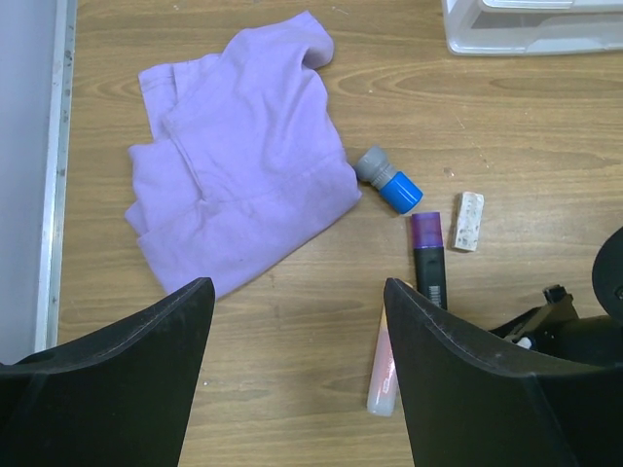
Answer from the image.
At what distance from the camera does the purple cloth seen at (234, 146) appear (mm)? 329 mm
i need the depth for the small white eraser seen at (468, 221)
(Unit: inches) 13.8 in
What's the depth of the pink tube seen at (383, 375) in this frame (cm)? 33.1 cm
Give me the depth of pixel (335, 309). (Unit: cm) 35.0 cm
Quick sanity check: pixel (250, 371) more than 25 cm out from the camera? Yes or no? yes
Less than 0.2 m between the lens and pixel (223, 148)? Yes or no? no
